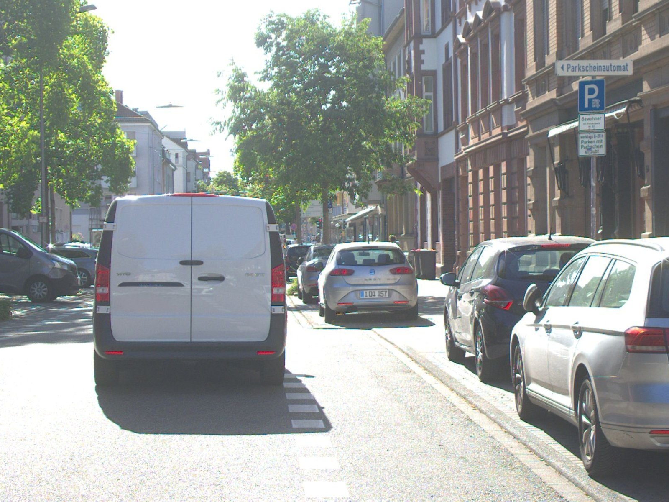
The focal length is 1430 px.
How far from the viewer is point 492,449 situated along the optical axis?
10.3 metres

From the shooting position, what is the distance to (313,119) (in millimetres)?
40860

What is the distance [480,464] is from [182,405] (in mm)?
3866

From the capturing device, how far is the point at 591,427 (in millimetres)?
9180

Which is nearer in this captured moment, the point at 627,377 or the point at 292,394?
the point at 627,377

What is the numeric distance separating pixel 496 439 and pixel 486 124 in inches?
1266

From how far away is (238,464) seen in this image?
31.5 ft

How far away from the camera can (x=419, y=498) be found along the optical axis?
8238 millimetres

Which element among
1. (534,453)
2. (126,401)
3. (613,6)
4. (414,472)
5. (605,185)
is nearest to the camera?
(414,472)

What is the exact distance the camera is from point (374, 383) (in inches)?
575

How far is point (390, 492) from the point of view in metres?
8.50

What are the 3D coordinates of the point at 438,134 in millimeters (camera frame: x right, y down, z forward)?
(3747, -4154, 51700)

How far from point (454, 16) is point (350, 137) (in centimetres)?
1152

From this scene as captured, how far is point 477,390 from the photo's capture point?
46.1ft

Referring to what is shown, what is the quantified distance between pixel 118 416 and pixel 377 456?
9.45 feet

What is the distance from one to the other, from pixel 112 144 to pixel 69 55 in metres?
15.3

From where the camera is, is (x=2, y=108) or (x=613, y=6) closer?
(x=613, y=6)

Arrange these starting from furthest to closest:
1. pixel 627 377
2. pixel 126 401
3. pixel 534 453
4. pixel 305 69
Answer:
pixel 305 69, pixel 126 401, pixel 534 453, pixel 627 377

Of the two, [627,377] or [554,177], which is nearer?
[627,377]

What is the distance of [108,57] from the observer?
45.2 m

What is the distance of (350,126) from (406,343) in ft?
60.4

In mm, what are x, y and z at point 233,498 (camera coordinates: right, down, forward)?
(-576, 1398, 8162)

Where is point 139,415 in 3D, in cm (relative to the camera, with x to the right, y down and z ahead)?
(-162, 135, 1186)
